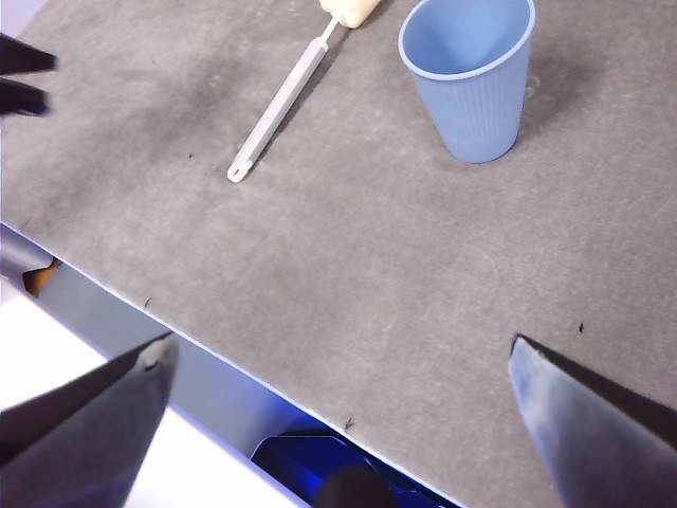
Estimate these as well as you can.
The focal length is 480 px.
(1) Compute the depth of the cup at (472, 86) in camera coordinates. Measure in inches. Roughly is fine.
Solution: 11 in
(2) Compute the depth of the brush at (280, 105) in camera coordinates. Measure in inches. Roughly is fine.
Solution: 18 in
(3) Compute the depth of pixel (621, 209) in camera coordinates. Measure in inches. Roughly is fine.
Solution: 13 in
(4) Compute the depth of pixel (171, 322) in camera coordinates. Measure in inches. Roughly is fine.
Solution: 16 in
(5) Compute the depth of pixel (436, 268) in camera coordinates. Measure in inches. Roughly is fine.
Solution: 14 in
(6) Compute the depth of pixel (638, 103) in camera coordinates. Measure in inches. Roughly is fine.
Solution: 14 in
